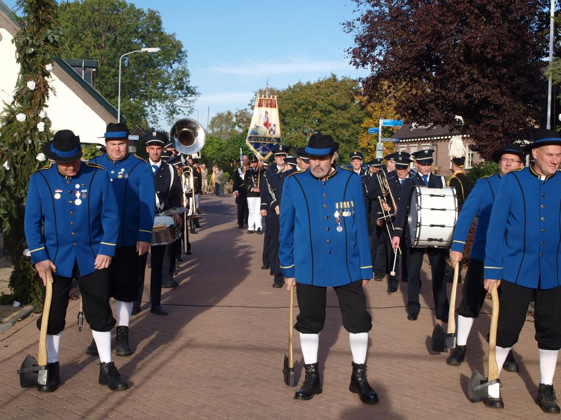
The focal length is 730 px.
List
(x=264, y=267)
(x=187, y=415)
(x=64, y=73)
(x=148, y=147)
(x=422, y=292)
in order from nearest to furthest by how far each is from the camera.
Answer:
(x=187, y=415), (x=148, y=147), (x=422, y=292), (x=264, y=267), (x=64, y=73)

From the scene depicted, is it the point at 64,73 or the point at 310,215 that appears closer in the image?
the point at 310,215

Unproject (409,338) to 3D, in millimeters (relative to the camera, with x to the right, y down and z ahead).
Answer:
(1404, 1398, 7922)

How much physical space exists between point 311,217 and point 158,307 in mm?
3720

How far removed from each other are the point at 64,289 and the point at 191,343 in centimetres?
192

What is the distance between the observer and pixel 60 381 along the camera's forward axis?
6.12m

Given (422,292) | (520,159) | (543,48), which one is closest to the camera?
(520,159)

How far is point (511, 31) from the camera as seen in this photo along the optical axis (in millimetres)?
19641

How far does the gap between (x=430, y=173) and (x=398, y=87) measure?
49.6 feet

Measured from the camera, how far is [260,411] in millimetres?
5426

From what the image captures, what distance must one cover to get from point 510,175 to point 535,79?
620 inches

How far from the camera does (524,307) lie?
563cm

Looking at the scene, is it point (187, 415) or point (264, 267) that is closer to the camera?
point (187, 415)

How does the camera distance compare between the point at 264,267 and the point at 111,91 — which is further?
the point at 111,91

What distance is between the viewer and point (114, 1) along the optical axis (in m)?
63.2

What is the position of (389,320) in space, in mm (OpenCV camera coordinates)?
(1325, 1345, 8906)

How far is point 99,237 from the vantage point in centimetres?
612

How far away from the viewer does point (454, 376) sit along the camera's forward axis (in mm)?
6500

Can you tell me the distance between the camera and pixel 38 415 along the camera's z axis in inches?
209

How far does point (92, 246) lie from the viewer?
601 cm

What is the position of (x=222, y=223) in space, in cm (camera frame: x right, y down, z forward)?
(-194, 44, 2433)

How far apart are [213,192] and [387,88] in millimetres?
30552

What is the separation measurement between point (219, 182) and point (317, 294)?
4090 cm
